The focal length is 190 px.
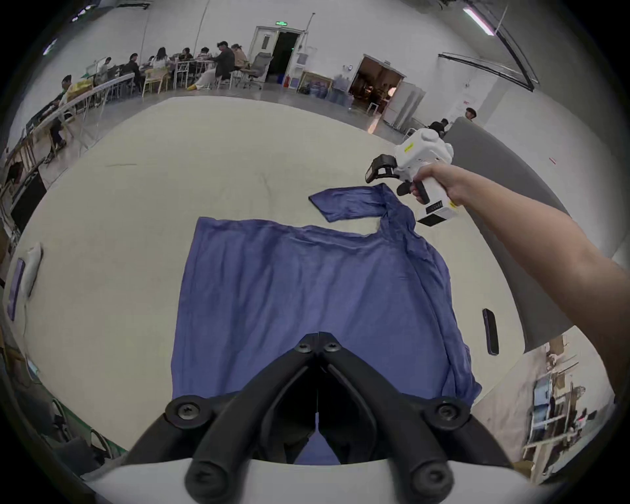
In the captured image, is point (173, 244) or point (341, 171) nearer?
point (173, 244)

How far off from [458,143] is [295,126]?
3.732ft

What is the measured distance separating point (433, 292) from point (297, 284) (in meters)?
0.31

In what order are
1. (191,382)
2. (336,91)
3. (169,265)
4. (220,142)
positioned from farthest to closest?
(336,91) > (220,142) > (169,265) > (191,382)

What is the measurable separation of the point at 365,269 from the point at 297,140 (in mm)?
522

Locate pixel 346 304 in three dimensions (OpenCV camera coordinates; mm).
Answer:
(52, 85, 297)

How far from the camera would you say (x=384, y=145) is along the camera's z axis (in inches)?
37.98

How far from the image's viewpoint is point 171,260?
0.23 metres

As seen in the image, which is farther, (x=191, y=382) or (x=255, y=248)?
(x=255, y=248)

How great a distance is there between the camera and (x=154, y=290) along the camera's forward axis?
19.9cm

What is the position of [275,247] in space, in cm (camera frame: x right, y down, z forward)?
(-6.7, -0.9, 31.0)

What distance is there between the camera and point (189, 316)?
20.2cm

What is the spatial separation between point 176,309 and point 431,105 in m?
8.55

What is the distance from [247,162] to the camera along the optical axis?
42.5 centimetres

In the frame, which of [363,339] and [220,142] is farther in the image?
[220,142]

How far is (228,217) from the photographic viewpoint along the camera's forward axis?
1.024 ft

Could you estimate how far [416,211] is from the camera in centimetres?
57.2

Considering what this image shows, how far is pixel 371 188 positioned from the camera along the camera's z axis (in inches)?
21.03

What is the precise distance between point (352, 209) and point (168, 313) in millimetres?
426

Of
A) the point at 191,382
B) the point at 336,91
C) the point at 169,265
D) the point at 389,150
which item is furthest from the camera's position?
the point at 336,91

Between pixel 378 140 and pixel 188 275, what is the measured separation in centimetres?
122.7

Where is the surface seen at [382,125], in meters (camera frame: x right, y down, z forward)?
(2.081, -3.979, 4.707)

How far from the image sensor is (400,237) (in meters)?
0.44
